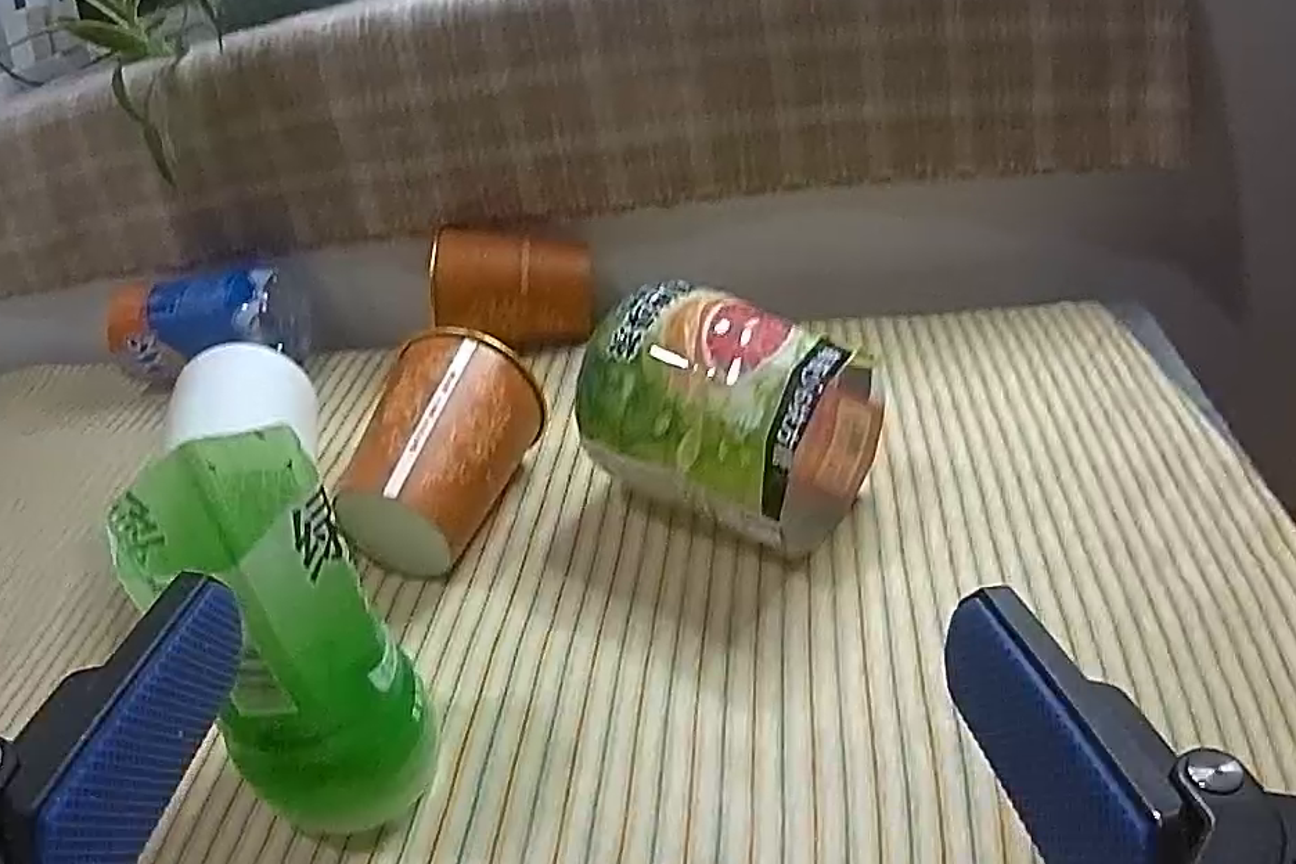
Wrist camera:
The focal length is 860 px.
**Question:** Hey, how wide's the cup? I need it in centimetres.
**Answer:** 6.2

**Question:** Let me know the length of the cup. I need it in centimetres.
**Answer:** 10.4

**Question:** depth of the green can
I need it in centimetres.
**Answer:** 28.8

